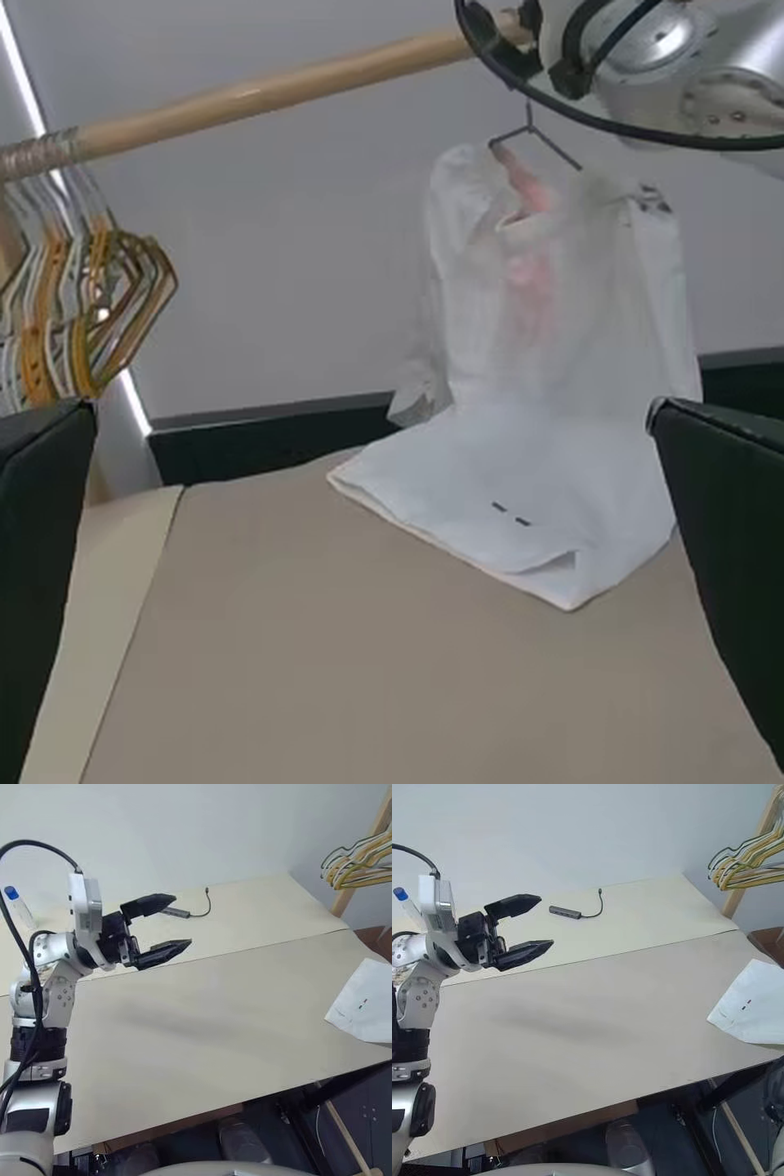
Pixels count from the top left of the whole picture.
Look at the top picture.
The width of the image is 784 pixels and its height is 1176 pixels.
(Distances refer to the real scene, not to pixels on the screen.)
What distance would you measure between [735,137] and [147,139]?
0.477 metres

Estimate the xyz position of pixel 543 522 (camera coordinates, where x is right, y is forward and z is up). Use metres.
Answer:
(0.095, 0.553, -0.084)

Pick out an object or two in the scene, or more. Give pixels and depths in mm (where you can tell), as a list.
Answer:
- wire hanger [529, 139]
- white shorts [550, 318]: 670 mm

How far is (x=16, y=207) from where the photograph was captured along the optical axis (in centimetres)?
67.9

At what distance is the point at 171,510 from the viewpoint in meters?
0.699

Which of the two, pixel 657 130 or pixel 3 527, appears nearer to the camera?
pixel 3 527

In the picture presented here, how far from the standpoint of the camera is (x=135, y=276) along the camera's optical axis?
2.472ft

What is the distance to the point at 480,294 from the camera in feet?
2.301

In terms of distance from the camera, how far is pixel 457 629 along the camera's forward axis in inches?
18.83

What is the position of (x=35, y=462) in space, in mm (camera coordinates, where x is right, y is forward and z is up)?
(-35, 78, -7)

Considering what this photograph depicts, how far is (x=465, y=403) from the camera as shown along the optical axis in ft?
2.363

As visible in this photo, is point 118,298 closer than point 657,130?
No

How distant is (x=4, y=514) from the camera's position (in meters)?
0.070

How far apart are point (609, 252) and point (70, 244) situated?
42.3 cm

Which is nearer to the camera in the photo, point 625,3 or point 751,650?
point 751,650

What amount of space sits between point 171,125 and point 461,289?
0.904 feet

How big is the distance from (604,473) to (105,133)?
480mm

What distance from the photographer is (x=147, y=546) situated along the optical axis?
650 millimetres
